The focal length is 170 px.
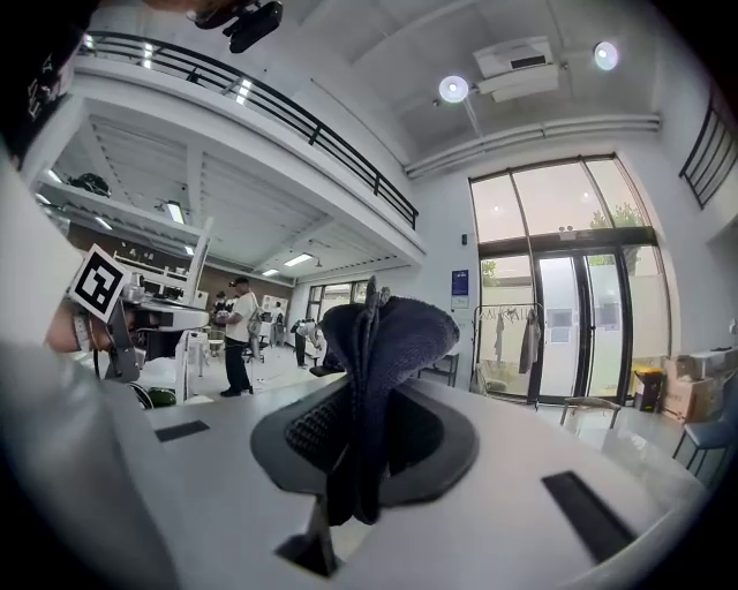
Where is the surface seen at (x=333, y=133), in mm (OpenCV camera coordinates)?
(-518, -2251, 1966)

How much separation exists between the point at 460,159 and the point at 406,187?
4.292ft

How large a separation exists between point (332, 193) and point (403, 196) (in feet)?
6.151

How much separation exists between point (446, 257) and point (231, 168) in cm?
349.8

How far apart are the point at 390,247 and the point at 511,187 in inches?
106.57

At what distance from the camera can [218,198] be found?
6.619 ft

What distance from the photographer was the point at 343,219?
209.9cm

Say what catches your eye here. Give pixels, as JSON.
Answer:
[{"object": "cloth", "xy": [376, 356]}]

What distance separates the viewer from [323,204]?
1.828 meters

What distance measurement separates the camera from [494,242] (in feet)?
8.533

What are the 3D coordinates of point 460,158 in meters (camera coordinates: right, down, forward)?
(1.826, -2.671, 2.796)

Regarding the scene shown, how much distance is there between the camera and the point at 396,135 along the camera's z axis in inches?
122.77

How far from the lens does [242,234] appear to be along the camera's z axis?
3184 mm

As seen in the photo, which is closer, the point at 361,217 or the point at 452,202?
the point at 361,217

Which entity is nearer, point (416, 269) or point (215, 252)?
point (416, 269)

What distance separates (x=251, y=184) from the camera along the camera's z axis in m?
1.826

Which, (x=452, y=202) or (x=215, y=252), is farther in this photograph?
(x=215, y=252)

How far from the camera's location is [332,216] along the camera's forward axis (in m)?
2.041
